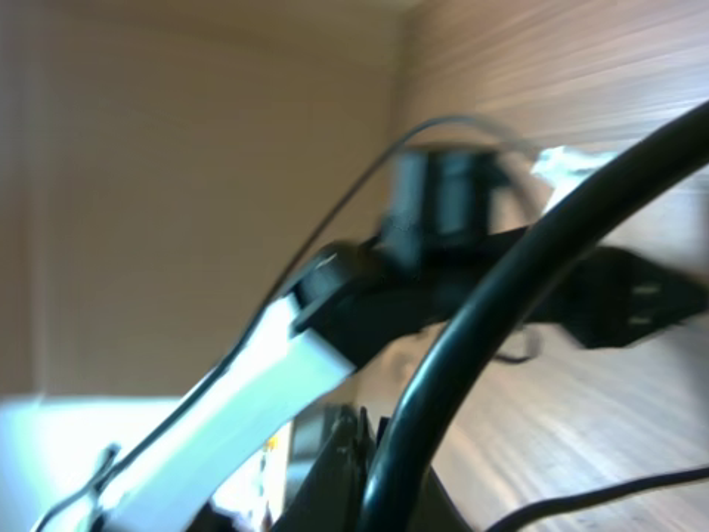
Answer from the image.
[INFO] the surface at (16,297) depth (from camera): 84.7 cm
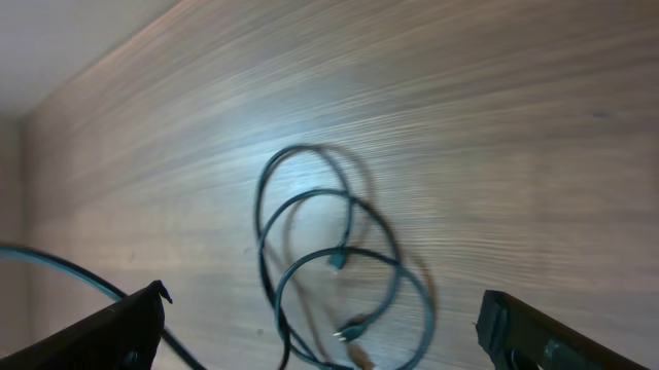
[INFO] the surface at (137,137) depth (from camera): 53.7 cm
